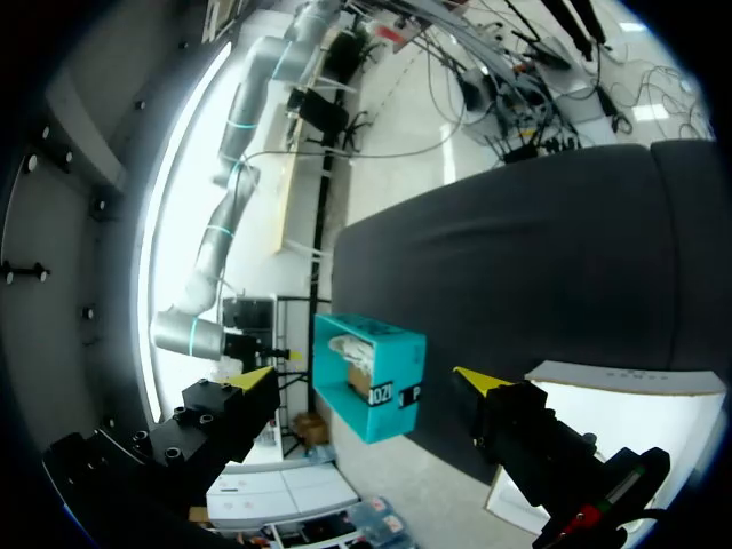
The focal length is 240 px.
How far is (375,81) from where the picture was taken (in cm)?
249.1

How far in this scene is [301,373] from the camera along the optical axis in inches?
130.41

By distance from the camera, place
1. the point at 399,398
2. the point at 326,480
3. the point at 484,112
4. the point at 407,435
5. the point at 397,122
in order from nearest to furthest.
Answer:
the point at 399,398 → the point at 407,435 → the point at 484,112 → the point at 397,122 → the point at 326,480

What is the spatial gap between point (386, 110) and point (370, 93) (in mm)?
769

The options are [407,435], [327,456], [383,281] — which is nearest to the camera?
[407,435]

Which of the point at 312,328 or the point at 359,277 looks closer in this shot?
the point at 359,277

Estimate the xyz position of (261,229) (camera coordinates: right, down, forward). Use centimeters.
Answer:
(-139.8, -68.5, 295.8)

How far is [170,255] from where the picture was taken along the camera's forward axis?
2.37m

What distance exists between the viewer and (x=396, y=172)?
205.5 centimetres

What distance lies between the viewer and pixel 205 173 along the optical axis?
8.345 ft

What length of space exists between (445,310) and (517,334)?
0.635 feet

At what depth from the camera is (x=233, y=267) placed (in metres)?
2.79

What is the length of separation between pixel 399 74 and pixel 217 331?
305.6 cm

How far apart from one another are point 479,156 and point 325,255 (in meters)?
2.40

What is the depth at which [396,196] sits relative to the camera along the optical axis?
204.2cm

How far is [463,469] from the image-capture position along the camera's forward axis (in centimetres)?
41.5

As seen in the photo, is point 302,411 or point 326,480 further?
point 302,411

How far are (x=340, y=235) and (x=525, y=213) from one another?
85.1cm

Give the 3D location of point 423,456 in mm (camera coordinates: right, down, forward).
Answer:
(444, 1363, 1469)

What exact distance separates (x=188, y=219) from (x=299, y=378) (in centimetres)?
271.7

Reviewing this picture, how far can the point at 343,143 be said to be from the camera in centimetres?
279.1

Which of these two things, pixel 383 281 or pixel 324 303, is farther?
pixel 324 303

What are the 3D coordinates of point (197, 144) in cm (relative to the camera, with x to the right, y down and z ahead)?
(-242.2, -195.0, 241.8)
